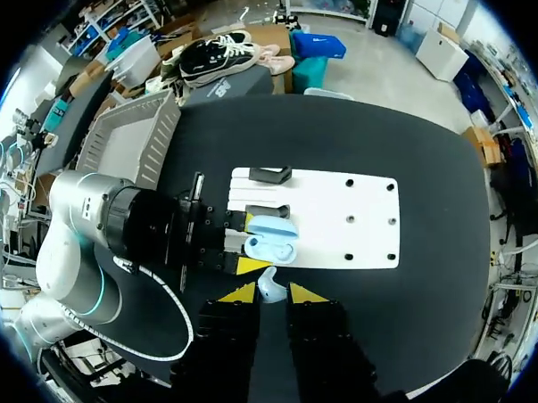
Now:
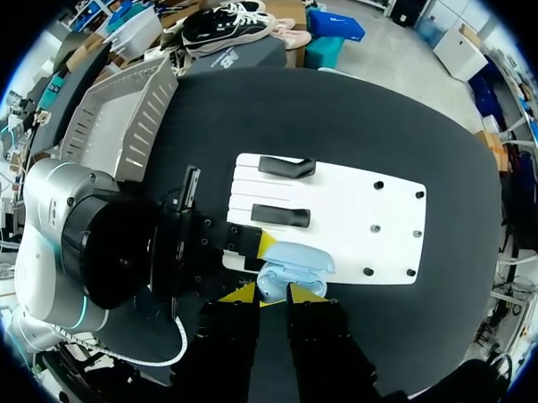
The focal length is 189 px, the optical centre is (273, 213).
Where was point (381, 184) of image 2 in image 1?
[351, 181]
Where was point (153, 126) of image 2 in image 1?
[162, 148]
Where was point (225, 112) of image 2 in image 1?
[221, 136]
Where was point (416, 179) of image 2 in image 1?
[385, 175]
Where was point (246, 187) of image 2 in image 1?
[240, 194]
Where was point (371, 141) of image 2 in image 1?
[342, 148]
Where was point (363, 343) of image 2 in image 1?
[356, 328]
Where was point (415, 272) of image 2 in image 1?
[395, 256]
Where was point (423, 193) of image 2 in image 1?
[393, 186]
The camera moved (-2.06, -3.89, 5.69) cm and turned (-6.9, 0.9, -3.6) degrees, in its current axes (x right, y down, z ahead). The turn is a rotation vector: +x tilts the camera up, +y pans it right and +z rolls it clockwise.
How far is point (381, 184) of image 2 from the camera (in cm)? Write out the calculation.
Same point in image 1: (351, 181)
Lens distortion: too large to triangulate
Depth ≈ 22.6 cm
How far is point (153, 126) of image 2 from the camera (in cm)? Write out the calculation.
Same point in image 1: (162, 148)
Lens distortion: too large to triangulate
Depth ≈ 25.6 cm
